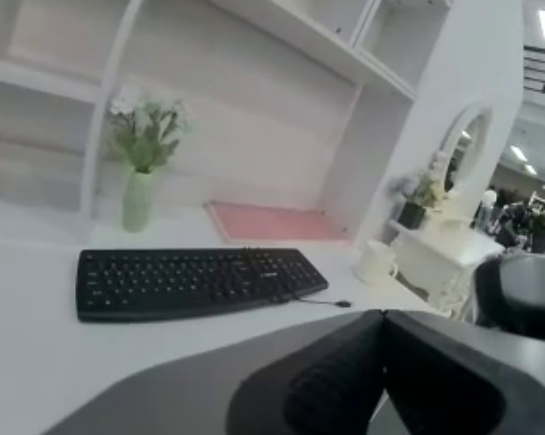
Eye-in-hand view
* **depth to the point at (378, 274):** 64.5 centimetres
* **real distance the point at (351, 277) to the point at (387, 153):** 37.3 centimetres
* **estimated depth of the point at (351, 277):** 65.9 centimetres
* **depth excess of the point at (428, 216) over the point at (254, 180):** 37.2 centimetres
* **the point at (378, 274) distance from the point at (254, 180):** 44.7 centimetres
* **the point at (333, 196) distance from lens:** 91.2 centimetres
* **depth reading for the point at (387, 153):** 72.9 centimetres
